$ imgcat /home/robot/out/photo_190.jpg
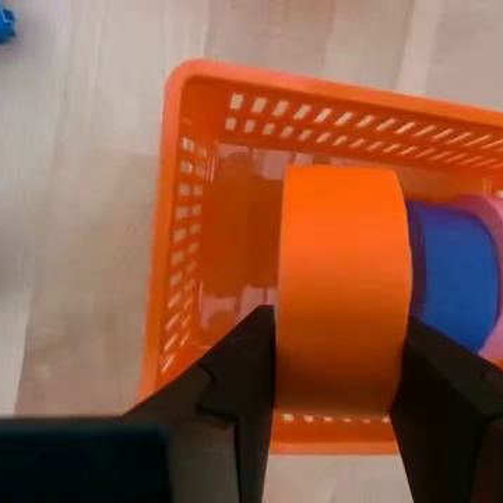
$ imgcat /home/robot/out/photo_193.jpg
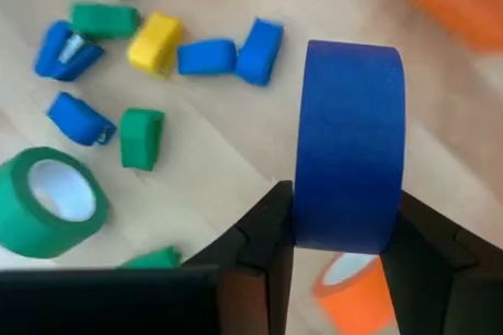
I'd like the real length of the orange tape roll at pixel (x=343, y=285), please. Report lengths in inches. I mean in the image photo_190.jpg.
~2.1 in
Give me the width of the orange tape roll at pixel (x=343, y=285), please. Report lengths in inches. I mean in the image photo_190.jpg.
~0.9 in
